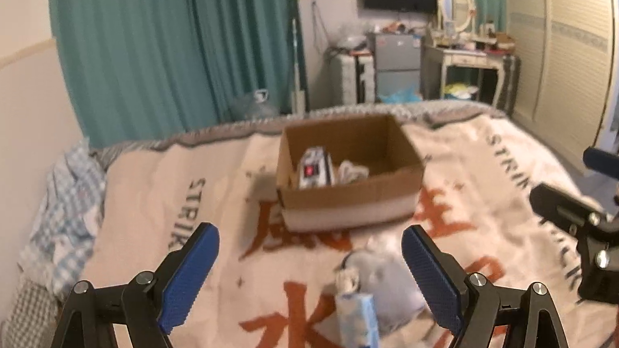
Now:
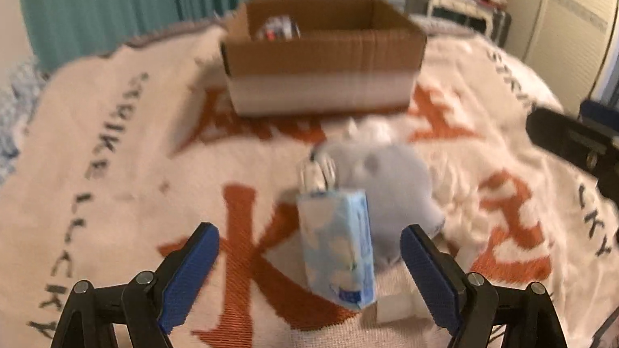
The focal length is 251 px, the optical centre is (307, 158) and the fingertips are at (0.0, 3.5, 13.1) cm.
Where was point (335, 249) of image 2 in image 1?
[356, 325]
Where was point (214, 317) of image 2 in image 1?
out of view
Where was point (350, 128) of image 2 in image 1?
[369, 240]
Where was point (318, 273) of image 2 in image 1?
[347, 336]
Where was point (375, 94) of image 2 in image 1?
[387, 212]
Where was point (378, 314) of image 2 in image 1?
out of view
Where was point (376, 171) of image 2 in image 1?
[382, 278]
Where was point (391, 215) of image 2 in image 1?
[390, 304]
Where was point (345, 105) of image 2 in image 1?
[366, 221]
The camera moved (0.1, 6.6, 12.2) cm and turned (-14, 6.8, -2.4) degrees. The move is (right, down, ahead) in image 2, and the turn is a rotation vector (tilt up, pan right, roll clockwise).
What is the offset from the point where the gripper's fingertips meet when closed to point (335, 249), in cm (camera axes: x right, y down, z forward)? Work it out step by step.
Same point in image 1: (356, 325)
Lens distortion: too large to triangulate
Depth ≈ 13.4 cm
Right of the camera ≈ 1.5 cm
Down from the camera ≈ 5.1 cm
From the fingertips = (right, down, depth) - fingertips = (1.5, 5.1, 13.4) - (0.0, 3.5, 13.1) = (1.5, 1.6, 0.3) cm
Between the fingers? maybe
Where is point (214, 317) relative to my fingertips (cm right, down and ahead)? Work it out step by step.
Same point in image 1: out of view, so can't triangulate
Depth ≈ 15.3 cm
Right of the camera ≈ -7.0 cm
Down from the camera ≈ 12.0 cm
From the fingertips = (right, down, depth) - fingertips = (-7.0, 12.0, 15.3) - (0.0, 3.5, 13.1) = (-7.0, 8.5, 2.2) cm
Between the fingers? no
